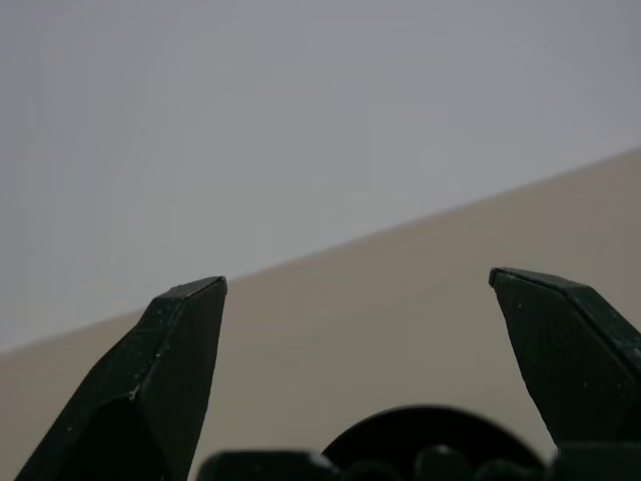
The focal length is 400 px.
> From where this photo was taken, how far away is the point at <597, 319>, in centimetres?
6.8
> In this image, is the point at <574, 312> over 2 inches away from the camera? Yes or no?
Yes
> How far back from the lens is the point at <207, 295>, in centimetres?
8.8
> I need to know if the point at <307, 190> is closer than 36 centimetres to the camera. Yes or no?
No
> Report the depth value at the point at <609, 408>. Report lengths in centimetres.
6.3
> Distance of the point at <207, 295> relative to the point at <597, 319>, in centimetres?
7.6
